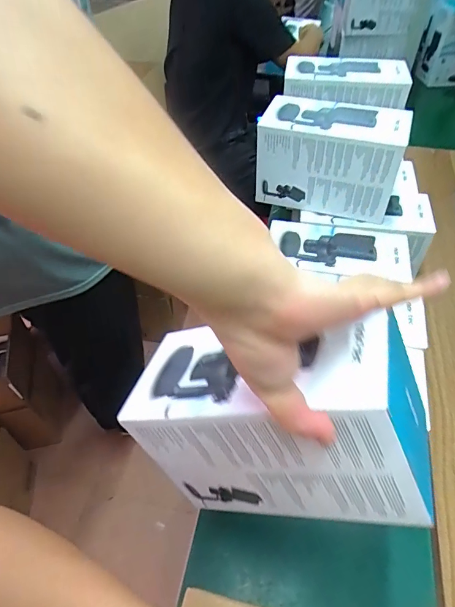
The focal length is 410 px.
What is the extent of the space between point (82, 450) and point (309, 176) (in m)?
1.105

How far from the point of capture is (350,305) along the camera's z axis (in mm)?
246

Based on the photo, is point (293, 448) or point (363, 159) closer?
point (293, 448)

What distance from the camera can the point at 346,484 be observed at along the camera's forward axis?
0.315m

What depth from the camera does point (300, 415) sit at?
262 mm

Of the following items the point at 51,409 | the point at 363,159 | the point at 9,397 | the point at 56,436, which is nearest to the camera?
the point at 363,159

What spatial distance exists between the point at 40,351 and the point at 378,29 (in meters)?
1.575

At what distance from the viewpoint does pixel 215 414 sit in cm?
31.3

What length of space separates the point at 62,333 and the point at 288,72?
702 millimetres

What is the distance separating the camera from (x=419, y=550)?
0.495 metres

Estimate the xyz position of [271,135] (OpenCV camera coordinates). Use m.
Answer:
(0.071, -0.270, 0.650)

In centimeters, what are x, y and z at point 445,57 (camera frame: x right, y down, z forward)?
(72.7, -81.9, 135.1)

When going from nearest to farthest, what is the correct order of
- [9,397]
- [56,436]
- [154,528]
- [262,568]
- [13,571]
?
[13,571] < [262,568] < [9,397] < [154,528] < [56,436]

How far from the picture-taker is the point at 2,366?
126.7 cm

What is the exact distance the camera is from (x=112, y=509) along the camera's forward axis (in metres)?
1.267

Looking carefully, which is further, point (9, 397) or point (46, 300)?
point (9, 397)

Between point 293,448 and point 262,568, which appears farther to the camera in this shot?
point 262,568

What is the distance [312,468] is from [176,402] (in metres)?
0.121

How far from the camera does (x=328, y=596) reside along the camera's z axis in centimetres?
50.5

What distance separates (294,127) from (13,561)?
63.5cm

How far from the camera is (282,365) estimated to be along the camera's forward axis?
0.797 feet

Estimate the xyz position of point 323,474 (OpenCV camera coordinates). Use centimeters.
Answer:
(7.4, 13.2, 31.4)

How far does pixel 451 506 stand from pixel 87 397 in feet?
2.934
